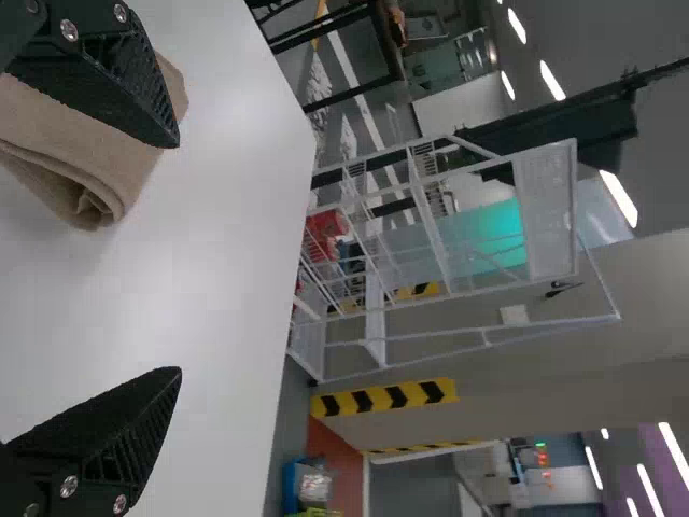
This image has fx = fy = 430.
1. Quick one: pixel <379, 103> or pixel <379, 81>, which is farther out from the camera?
Pixel <379, 103>
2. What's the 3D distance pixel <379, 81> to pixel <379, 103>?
About 5.28 m
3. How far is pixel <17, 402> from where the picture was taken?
About 0.28 m
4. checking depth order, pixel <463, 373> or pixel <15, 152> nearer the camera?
Pixel <15, 152>
